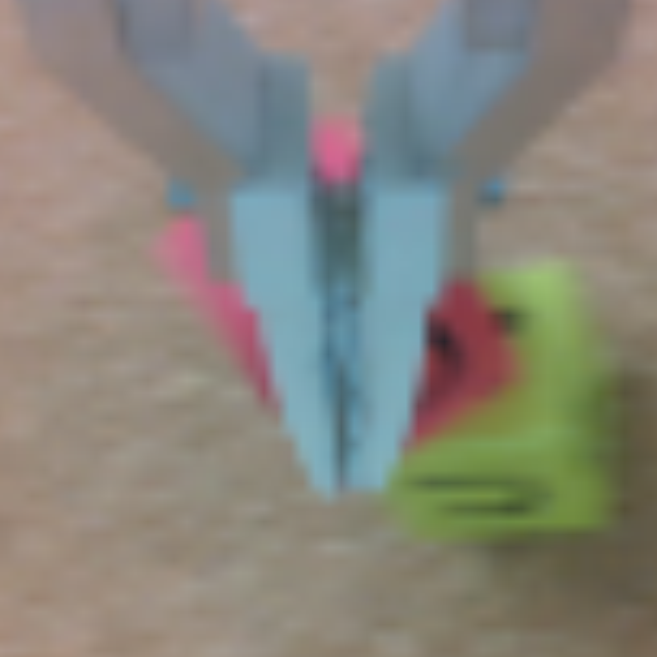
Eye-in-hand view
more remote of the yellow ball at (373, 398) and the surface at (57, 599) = Yellow ball not visible
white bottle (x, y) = No white bottle in view
camera range to the pink block at (470, 341) = 0.20 m
the green block at (547, 444) distance from the surface at (57, 96) = 0.17 m
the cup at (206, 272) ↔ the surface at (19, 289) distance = Not in frame
